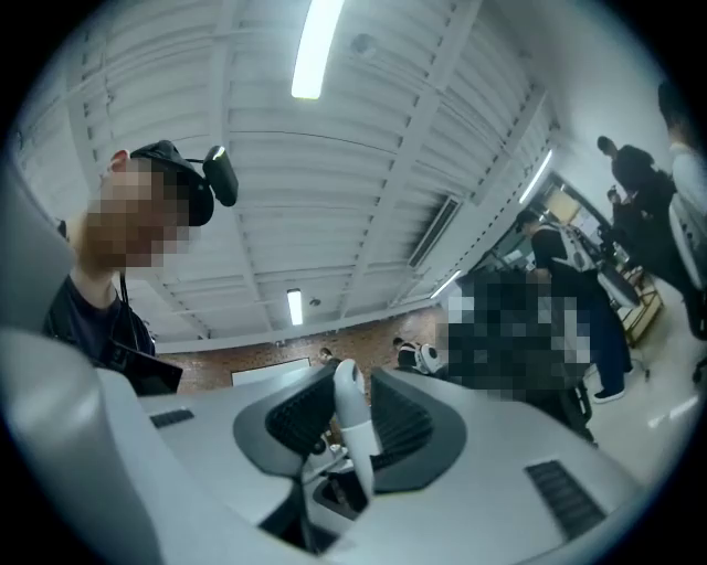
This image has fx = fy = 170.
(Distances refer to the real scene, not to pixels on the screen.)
The distance of the spot at pixel x=245, y=255 from the spot at pixel x=210, y=313 is about 1.88 meters.
The distance of the spot at pixel x=217, y=240 from the spot at pixel x=383, y=266 is about 2.71 meters.
The distance of the spot at pixel x=329, y=181 from the spot at pixel x=377, y=263 is about 1.79 meters.
